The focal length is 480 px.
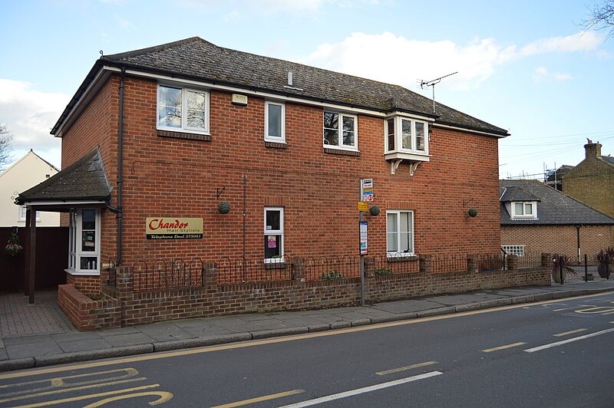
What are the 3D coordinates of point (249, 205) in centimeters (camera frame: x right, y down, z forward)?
(-159, 3, 1328)

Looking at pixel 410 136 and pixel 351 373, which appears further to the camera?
pixel 410 136

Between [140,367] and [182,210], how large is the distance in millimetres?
5639

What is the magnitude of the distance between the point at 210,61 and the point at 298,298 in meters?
7.40

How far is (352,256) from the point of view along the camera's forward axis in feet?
49.8

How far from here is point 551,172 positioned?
65562 mm

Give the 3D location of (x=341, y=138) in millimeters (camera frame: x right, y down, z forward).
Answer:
(1096, -2105, 15320)

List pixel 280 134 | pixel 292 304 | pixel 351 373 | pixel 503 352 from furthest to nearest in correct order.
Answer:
pixel 280 134
pixel 292 304
pixel 503 352
pixel 351 373

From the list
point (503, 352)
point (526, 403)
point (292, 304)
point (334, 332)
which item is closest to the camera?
point (526, 403)

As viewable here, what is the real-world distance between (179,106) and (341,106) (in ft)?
16.9

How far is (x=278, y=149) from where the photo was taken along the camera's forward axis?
13930mm

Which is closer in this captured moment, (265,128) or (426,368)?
(426,368)

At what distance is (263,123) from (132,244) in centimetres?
493

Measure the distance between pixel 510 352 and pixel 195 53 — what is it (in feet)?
38.2

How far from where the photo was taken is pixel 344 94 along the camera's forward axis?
15906 millimetres

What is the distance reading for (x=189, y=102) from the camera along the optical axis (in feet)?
41.2

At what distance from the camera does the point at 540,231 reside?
31875 millimetres

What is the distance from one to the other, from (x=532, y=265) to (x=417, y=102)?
9.04m

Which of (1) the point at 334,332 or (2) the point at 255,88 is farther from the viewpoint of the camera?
(2) the point at 255,88

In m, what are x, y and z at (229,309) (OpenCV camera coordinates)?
(-1.77, 2.39, 10.84)

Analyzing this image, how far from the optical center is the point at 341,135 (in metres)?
15.3

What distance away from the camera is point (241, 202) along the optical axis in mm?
13148

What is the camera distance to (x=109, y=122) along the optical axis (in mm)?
11578
